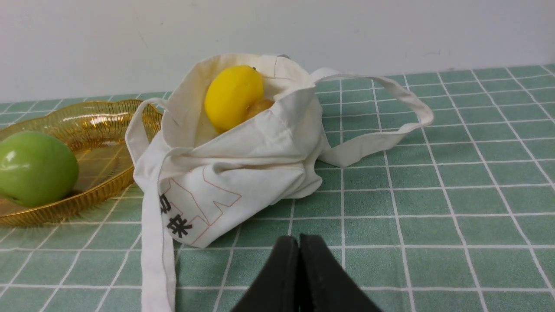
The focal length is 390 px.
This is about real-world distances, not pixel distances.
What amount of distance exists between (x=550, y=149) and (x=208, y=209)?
35.5cm

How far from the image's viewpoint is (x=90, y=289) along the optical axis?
323mm

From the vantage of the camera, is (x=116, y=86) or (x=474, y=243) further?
(x=116, y=86)

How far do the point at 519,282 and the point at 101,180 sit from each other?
416mm

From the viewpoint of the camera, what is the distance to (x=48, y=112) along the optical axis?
0.669m

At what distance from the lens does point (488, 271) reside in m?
0.095

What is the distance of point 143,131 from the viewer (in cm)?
39.8

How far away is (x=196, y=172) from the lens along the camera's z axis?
305 mm

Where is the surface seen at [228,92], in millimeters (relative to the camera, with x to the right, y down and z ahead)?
(-57, -78, 454)

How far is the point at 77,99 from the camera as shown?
694mm

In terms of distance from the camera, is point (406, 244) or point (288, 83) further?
point (288, 83)

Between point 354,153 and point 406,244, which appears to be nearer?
point 406,244

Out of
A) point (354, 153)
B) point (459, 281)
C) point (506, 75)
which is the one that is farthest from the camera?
point (506, 75)

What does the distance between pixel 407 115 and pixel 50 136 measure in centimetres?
41.4

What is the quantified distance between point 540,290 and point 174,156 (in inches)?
11.23

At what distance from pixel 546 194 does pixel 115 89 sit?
25.28 inches

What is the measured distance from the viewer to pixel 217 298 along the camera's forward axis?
30.1 centimetres

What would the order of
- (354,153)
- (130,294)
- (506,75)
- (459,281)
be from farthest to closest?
(506,75)
(354,153)
(130,294)
(459,281)

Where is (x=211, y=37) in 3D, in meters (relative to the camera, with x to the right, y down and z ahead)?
(-0.102, -0.191, 0.615)

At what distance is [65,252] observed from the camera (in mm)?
358

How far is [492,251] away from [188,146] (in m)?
0.301

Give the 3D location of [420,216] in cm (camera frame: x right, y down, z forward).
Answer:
(12.6, 4.9, 34.9)

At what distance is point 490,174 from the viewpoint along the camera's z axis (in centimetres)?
38.5
